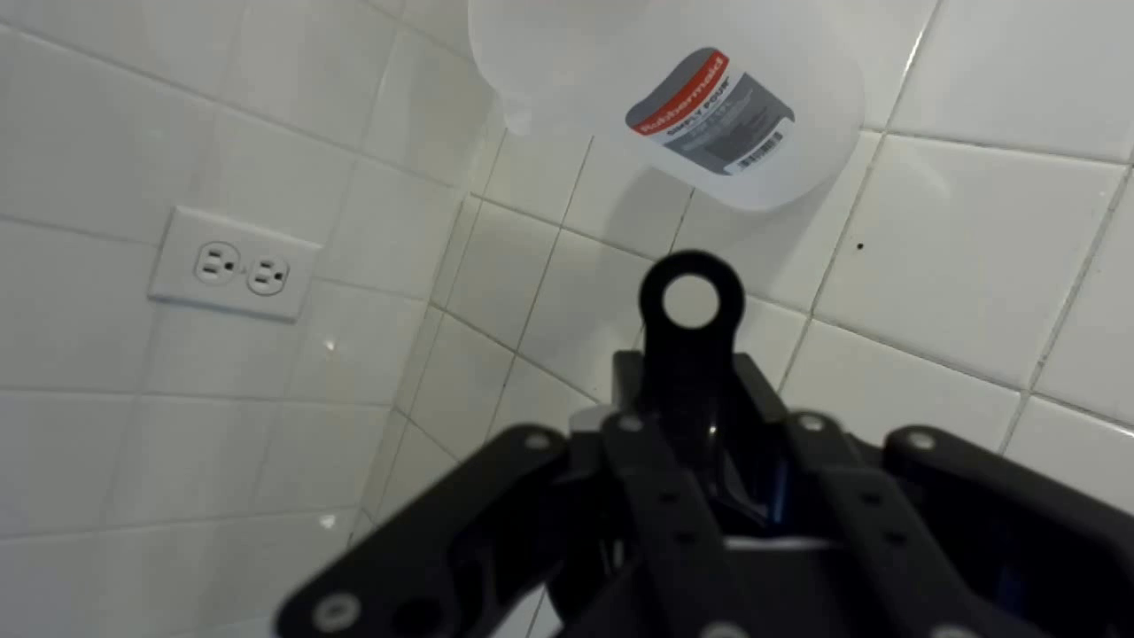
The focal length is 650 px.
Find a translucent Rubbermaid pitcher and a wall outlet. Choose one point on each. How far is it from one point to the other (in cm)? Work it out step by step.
Translucent Rubbermaid pitcher: pixel (710, 81), depth ≈ 27.9 cm
Wall outlet: pixel (234, 264), depth ≈ 50.5 cm
Offset across the image ≈ 32.7 cm
Depth offset = 50.5 − 27.9 = 22.6 cm
Straight-line distance = √(offset across the image² + depth offset²) = √(32.7² + 22.6²) = 39.7 cm
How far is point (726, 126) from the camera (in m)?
0.31
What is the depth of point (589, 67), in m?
0.25
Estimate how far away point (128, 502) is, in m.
0.51
